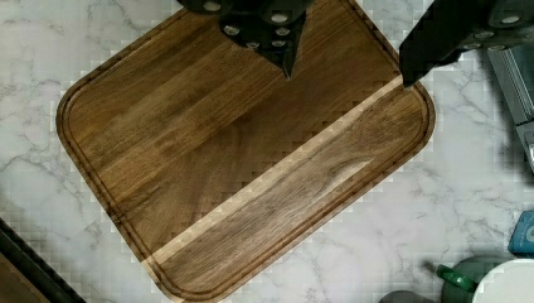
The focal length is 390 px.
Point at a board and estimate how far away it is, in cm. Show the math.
Position in the image: (239, 164)
Edge pixels: (111, 217), (375, 29)
Size in the image = √((375 - 111)² + (217 - 29)²) = 324 px
Actual size ≈ 39.3 cm
Distance from the camera = focal length · actual size / size in the image = 390 · 39.3 / 324 = 47.3 cm
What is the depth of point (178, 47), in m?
0.483
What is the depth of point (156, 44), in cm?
48.3
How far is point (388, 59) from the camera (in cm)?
48.1
